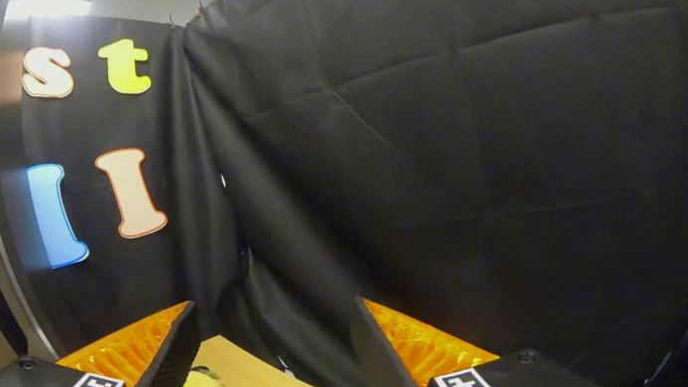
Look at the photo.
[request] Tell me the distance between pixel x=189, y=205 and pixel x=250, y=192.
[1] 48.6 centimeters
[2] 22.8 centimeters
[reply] 2
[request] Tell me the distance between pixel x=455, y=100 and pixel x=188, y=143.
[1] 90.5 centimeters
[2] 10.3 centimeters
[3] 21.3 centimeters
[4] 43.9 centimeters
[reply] 1
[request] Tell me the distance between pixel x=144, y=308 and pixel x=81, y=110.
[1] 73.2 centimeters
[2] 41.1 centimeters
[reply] 1
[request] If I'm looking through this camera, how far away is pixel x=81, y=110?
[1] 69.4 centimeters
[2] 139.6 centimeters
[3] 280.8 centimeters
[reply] 1
